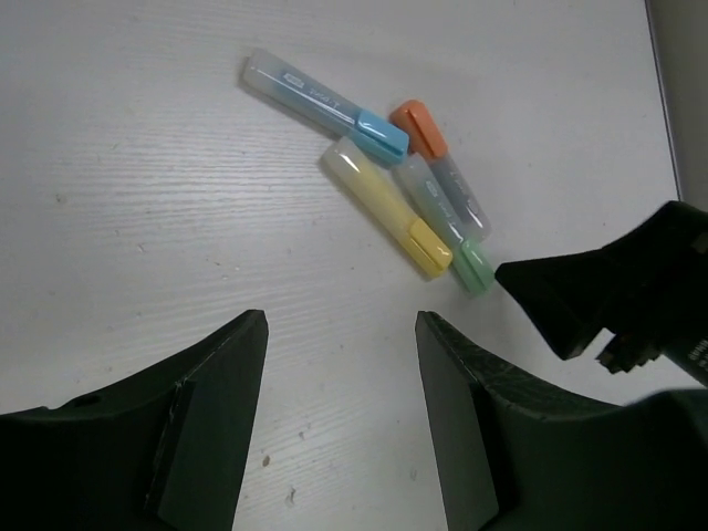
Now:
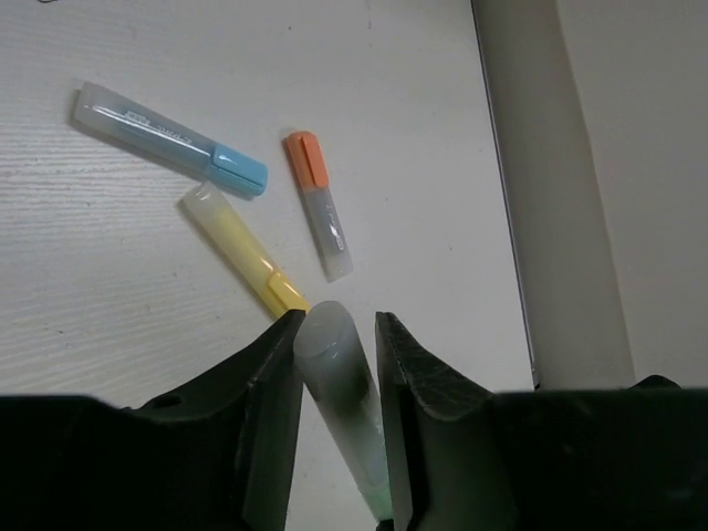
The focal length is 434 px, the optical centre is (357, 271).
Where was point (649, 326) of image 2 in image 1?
out of view
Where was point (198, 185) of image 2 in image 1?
[337, 141]
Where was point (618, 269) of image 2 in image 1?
out of view
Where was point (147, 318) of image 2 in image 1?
[289, 261]
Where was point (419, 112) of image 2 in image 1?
[568, 73]
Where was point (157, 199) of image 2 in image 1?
[301, 152]
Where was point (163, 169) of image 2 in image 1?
[307, 125]
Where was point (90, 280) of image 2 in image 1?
[242, 221]
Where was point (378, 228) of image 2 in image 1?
[519, 195]
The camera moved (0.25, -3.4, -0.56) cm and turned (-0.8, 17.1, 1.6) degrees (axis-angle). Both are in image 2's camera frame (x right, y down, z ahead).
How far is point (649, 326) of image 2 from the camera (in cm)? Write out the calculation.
Match in image 1: out of view, so can't triangulate
Depth ≈ 60.5 cm
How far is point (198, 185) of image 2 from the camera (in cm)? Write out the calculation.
Match in image 1: (337, 141)
Lens distortion: small
Without the rotation = (337, 141) rotated by (0.8, -17.1, -1.6) degrees = (197, 128)
Shift in y = 128 - 185 = -57 px
Pixels from centre = 128 - 271 = -143 px
Depth = (focal length × move down - pixels from centre × move ahead) / shift = (434 × (-3.4) - (-143) × (-0.56)) / (-57) = (-1475.6 - 80.08) / (-57) = -1555.68 / (-57) = 27.3 cm
